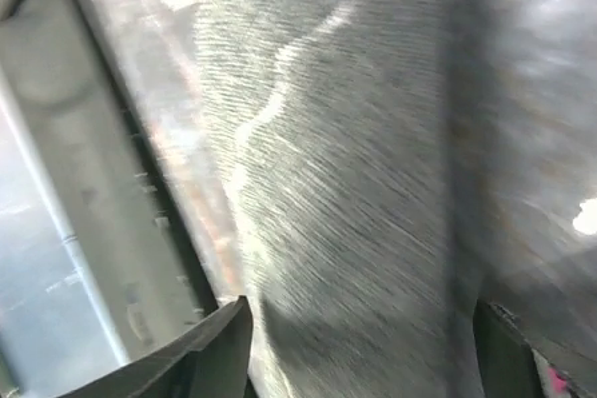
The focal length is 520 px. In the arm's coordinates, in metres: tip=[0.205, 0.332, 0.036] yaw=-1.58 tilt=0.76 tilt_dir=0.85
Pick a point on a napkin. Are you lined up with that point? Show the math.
Napkin: pixel (345, 187)
Going straight down, the gripper lands at: (362, 314)
Offset right in the picture ≈ 0.010 m (as if seen from straight overhead; perspective puts the point's pixel left of the landing spot)
Offset up in the picture ≈ 0.044 m
Picture right, in the arm's axes = (cos(yaw), sin(yaw)) = (cos(-1.58), sin(-1.58)) = (-0.009, -1.000)
Picture up, in the arm's axes = (-sin(yaw), cos(yaw)) = (1.000, -0.009)
Move = offset right × picture right + offset up × picture up = 0.010 × (-0.009, -1.000) + 0.044 × (1.000, -0.009) = (0.044, -0.010) m
Goal = tip + move = (0.205, 0.332) + (0.044, -0.010) = (0.249, 0.322) m
Length of the move = √(0.044² + (-0.010)²) = 0.045 m
Lined up (within 0.02 m)? 0.045 ≥ 0.02, so no
